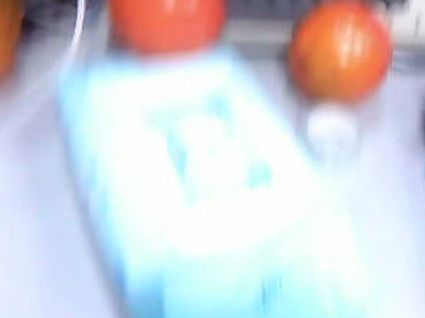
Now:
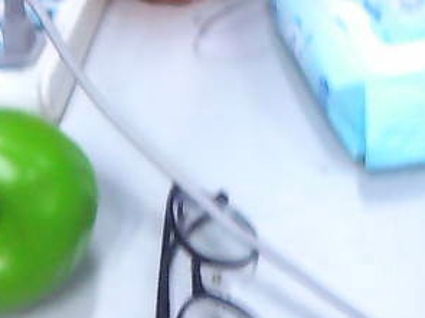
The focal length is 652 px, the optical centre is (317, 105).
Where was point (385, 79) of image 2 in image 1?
[187, 261]
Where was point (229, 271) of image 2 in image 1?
out of view
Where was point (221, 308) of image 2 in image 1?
out of view
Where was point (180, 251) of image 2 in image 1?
out of view
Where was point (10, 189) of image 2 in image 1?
out of view
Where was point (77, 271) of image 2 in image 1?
out of view
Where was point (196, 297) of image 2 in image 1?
out of view
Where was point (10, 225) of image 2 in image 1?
out of view
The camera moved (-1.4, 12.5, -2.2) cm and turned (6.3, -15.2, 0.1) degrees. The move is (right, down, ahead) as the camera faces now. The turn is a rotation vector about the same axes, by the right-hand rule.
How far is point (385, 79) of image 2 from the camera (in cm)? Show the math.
In image 1: (187, 261)
Lens distortion: small
With the camera's turn undone = (187, 261) rotated by (-6.3, 15.2, -0.1) degrees = (361, 336)
Shift in y = 336 - 79 = 257 px
Pixels from centre = 336 - 105 = 231 px
Depth = (focal length × move down - pixels from centre × move ahead) / shift = (652 × 12.5 - 231 × (-2.2)) / 257 = (8150 - (-508.2)) / 257 = 8658.2 / 257 = 33.7 cm
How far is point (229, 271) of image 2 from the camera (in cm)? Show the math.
In image 1: out of view, so can't triangulate
Depth by eye ≈ 28.9 cm
